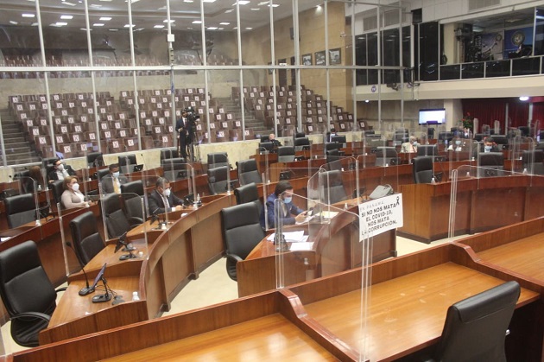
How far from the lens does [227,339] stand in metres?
2.19

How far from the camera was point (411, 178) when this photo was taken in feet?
24.5

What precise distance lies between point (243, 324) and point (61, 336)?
1.11m

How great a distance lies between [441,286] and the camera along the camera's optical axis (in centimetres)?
271

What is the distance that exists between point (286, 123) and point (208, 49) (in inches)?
117

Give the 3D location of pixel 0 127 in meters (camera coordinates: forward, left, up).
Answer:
(8.86, 5.34, 1.05)

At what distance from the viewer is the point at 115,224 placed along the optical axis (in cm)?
464

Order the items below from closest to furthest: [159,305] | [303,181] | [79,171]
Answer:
[159,305] < [303,181] < [79,171]

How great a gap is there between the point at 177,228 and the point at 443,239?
3553 mm

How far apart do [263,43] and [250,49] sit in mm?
466

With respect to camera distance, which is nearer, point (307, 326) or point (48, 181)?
point (307, 326)

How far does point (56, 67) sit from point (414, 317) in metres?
9.44

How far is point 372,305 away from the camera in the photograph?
2.51 metres

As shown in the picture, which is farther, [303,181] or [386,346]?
[303,181]

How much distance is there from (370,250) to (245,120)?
10015 millimetres

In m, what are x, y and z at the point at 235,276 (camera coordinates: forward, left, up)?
(3.96, 0.32, -0.83)

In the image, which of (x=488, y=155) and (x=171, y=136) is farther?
(x=171, y=136)

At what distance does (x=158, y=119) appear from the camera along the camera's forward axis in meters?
11.0

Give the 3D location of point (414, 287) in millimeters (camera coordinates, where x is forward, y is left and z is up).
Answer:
(2721, -857, -641)

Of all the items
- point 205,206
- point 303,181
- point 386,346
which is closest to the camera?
point 386,346

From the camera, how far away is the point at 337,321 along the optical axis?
2330mm

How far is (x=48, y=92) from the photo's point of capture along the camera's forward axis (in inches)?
376

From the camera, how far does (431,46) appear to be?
1446cm
